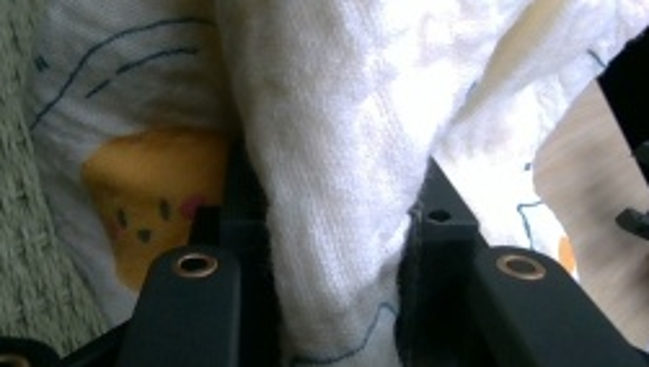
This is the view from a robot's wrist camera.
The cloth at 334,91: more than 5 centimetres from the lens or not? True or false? True.
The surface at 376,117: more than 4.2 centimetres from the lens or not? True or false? True.
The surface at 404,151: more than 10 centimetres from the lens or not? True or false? False.
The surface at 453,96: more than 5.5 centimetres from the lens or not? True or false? True.
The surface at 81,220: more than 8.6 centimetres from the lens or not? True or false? True.
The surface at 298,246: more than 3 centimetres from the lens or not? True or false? True.
